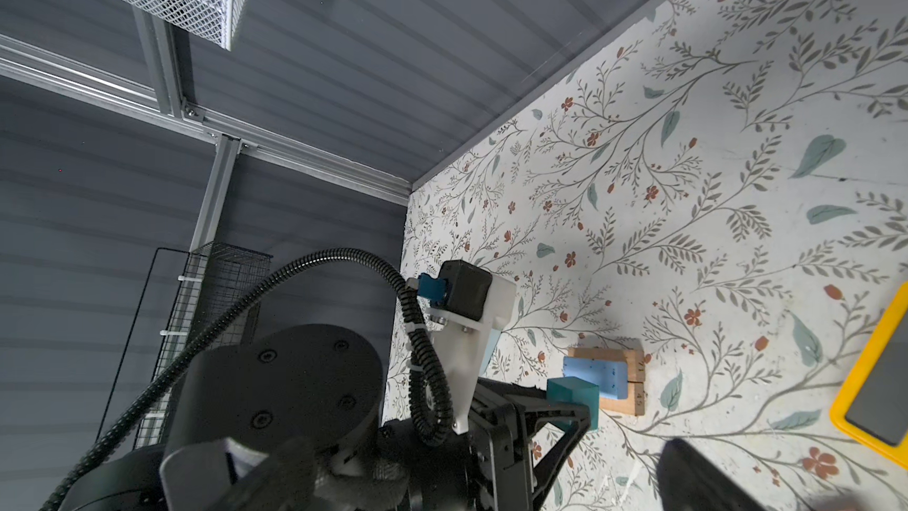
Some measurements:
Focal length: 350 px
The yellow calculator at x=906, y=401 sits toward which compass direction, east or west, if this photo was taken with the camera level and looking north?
east

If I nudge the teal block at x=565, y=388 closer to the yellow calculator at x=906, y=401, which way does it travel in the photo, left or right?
right

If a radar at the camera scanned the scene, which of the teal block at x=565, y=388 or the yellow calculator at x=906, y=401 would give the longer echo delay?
the teal block

